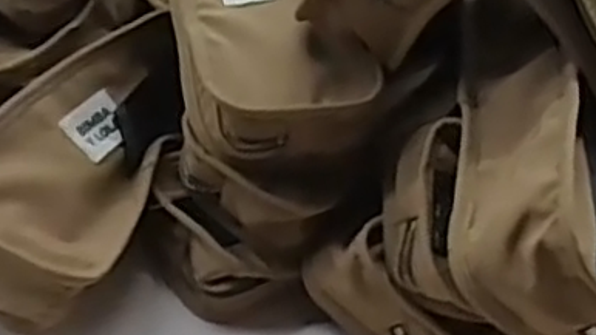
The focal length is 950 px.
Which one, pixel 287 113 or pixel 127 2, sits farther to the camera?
pixel 127 2

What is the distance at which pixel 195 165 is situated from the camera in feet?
1.518

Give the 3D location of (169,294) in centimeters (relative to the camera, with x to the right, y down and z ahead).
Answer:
(-6.7, 6.5, 49.2)

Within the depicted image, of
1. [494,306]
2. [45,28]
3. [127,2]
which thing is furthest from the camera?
[127,2]

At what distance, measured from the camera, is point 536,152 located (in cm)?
37.7

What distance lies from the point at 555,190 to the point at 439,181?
0.066 meters

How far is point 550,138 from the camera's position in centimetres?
37.5

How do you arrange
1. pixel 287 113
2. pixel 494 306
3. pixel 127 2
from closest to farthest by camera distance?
pixel 494 306, pixel 287 113, pixel 127 2

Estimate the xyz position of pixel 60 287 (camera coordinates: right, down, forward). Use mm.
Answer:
(-104, 53, 417)

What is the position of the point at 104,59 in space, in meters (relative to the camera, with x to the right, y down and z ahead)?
(-0.101, -0.056, 0.487)

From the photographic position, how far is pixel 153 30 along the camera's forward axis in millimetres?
500

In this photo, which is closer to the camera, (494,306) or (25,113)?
(494,306)

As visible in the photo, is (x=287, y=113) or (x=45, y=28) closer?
(x=287, y=113)

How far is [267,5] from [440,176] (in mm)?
126

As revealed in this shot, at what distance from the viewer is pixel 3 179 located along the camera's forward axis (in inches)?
16.72

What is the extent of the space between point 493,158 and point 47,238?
201 mm

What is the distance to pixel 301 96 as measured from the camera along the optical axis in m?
0.429

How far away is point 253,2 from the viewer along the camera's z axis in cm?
46.8

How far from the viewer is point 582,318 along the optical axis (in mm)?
370

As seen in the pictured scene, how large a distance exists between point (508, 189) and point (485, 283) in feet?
0.124

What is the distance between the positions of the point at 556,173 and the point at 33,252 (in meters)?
0.225

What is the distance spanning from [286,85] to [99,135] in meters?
0.106

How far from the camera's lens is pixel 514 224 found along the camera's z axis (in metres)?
0.360
